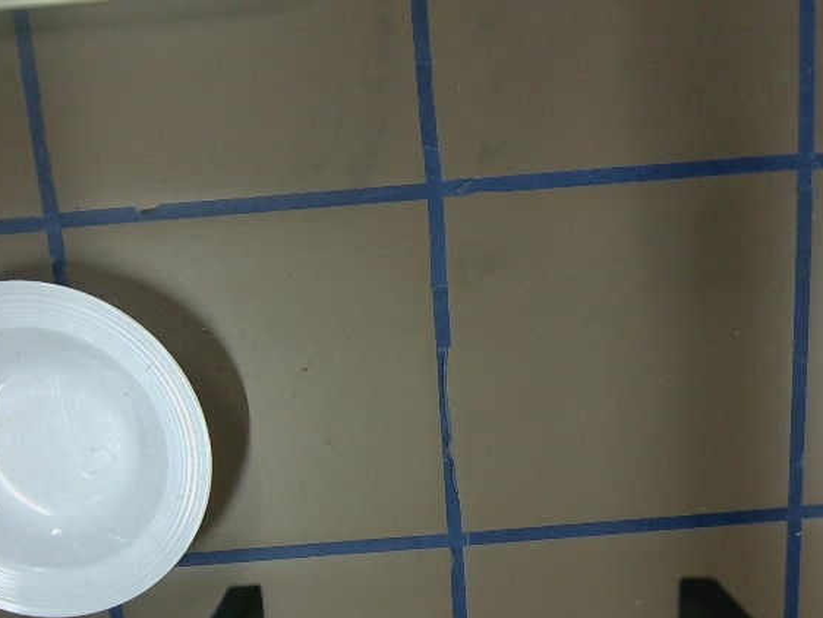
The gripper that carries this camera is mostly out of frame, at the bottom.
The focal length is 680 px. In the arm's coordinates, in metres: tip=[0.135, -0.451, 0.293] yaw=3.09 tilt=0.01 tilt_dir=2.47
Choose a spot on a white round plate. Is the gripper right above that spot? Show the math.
White round plate: pixel (79, 447)
Going straight down, the gripper lands at: (431, 385)
Error right in the picture: about -0.236 m
Error up in the picture: about -0.035 m
Picture right, in the arm's axes = (cos(yaw), sin(yaw)) = (cos(3.09), sin(3.09)) = (-0.999, 0.052)
Picture up, in the arm's axes = (-sin(yaw), cos(yaw)) = (-0.052, -0.999)
Move = error right * picture right + error up * picture up = -0.236 * (-0.999, 0.052) + (-0.035) * (-0.052, -0.999) = (0.238, 0.023) m
New position = tip + move = (0.135, -0.451) + (0.238, 0.023) = (0.373, -0.428) m
Length of the move = sqrt(0.238^2 + 0.023^2) = 0.239 m
Lined up (within 0.02 m)? 0.239 >= 0.02, so no
